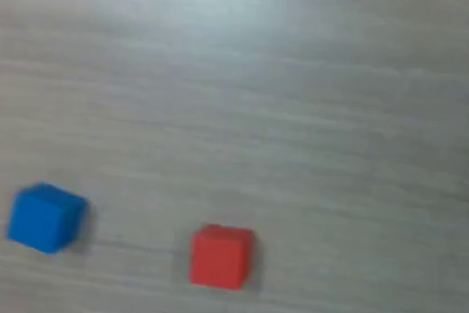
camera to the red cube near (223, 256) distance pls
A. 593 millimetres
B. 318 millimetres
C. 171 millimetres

B

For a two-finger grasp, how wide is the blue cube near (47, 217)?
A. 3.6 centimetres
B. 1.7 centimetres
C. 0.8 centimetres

A

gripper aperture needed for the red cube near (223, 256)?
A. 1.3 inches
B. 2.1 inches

A

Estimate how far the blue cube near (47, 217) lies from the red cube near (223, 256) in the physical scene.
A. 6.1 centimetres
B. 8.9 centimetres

B

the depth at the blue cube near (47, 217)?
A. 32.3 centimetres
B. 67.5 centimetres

A

